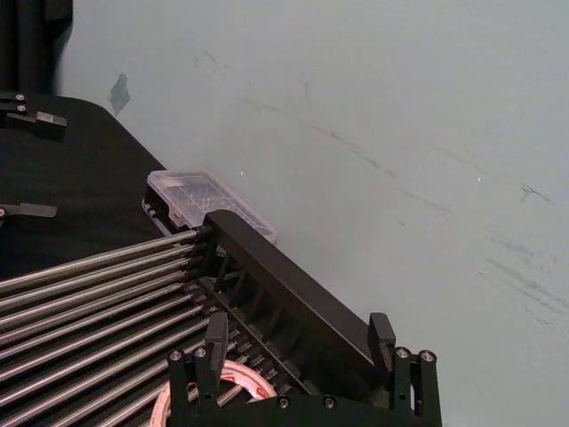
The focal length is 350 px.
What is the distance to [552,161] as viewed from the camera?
0.804 ft

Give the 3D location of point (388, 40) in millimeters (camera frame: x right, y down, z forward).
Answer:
(91, -160, 311)

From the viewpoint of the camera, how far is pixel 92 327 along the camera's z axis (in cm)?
27.6

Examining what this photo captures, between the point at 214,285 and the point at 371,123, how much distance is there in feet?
0.706

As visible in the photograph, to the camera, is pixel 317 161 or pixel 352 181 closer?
pixel 352 181

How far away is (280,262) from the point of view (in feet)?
0.986

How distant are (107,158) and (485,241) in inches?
20.21

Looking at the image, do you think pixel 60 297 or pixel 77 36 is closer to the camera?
pixel 60 297

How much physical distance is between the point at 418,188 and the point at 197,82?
0.351 metres

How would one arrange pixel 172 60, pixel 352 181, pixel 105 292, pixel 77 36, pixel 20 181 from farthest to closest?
pixel 77 36, pixel 172 60, pixel 20 181, pixel 352 181, pixel 105 292

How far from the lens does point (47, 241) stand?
13.65 inches

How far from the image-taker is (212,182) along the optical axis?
0.474 metres

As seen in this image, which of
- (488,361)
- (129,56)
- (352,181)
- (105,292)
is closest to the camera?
(105,292)

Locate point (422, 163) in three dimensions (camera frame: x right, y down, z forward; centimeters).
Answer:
(11.9, -4.9, 30.5)

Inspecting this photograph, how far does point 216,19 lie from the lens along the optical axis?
45.7cm

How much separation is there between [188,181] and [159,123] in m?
0.193

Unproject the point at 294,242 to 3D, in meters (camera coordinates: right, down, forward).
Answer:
(0.009, 0.028, 0.416)

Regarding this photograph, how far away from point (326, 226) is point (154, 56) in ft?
1.365

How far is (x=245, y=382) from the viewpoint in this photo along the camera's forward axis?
0.268 m

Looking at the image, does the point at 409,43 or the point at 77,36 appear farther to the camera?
the point at 77,36

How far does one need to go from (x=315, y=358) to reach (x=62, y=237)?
0.282 m

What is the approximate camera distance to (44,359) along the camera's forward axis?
237 millimetres

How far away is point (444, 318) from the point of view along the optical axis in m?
0.310
